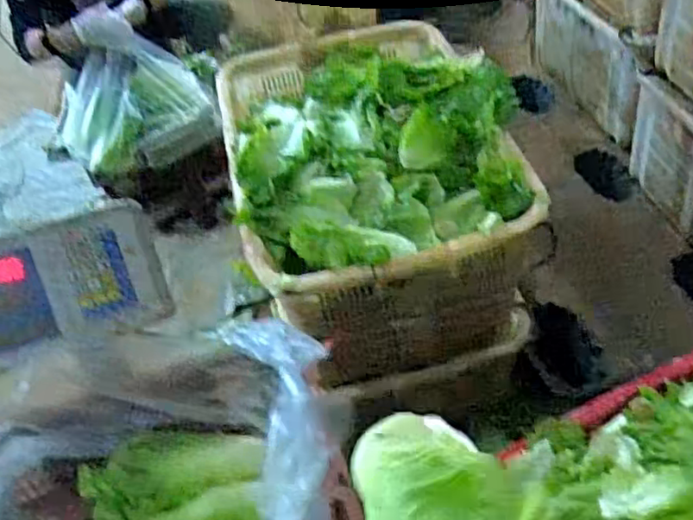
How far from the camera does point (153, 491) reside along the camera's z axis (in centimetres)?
72.7

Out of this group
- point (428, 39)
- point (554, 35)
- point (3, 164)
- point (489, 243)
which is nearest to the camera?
point (489, 243)

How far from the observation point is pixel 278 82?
1362 mm

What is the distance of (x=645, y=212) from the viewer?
1.672 metres

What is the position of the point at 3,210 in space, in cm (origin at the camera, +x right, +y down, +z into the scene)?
(-117.4, -17.0, 229.9)

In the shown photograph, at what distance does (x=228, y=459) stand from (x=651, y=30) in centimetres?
135.4

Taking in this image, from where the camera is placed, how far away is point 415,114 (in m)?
1.023

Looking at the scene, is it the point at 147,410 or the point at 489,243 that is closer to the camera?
the point at 147,410

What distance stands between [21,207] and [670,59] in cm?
208.9

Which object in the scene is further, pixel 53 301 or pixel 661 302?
pixel 661 302

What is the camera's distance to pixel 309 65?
1360 millimetres

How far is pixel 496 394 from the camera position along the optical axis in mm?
1210

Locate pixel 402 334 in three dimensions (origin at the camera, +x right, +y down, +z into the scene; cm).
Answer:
(10.2, 13.5, 114.4)

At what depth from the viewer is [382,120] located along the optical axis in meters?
1.083

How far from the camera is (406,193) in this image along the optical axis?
0.998m

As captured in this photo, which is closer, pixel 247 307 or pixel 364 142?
pixel 364 142

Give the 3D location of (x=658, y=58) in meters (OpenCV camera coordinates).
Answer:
(0.719, -0.464, 1.418)

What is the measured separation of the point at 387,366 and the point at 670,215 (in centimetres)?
85.2

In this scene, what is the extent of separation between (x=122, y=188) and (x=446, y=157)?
1.161m

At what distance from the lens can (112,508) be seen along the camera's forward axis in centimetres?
73.9

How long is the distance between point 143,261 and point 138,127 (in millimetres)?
1257

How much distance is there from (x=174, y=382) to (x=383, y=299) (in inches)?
17.61

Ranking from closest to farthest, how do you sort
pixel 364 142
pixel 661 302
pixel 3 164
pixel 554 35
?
pixel 364 142
pixel 661 302
pixel 554 35
pixel 3 164
